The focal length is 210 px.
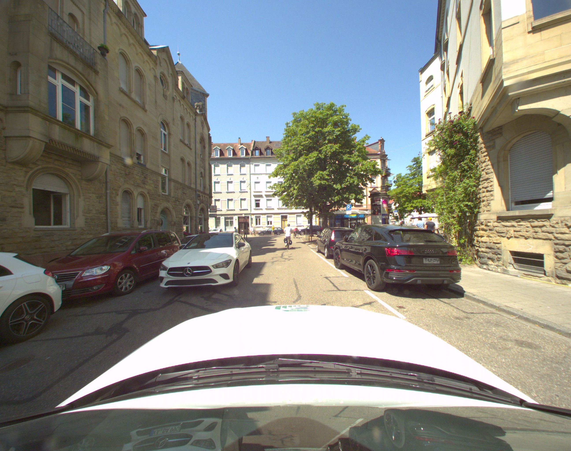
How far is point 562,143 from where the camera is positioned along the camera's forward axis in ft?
16.1

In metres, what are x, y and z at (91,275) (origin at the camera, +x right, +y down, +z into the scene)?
(-4.34, 1.11, 4.68)

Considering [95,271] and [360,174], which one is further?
[360,174]

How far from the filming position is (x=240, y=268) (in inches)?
257

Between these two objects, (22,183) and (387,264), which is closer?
(387,264)

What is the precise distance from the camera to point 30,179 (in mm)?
7251

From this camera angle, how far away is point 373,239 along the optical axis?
5.56 meters

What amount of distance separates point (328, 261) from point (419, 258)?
17.6 ft

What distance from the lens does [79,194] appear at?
29.7 ft

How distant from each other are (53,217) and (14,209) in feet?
13.3

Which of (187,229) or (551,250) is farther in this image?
(187,229)

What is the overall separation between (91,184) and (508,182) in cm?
1574

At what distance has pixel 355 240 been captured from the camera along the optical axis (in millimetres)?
6548

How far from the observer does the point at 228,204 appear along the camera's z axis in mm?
43555

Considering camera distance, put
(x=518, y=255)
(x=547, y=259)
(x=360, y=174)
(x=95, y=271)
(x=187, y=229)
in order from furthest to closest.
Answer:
(x=187, y=229) → (x=360, y=174) → (x=518, y=255) → (x=547, y=259) → (x=95, y=271)

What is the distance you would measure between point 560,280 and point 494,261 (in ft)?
5.15

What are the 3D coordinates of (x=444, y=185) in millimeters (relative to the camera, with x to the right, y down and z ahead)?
(5738, -1425, 7920)

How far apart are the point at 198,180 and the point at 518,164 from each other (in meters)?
22.2

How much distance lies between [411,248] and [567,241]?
3684 mm

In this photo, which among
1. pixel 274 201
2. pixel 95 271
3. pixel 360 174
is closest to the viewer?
pixel 95 271

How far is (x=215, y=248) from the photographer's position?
19.0 feet

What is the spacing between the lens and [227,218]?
43.5m

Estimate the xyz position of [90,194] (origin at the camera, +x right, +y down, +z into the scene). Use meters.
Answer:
(-8.89, -1.31, 9.55)
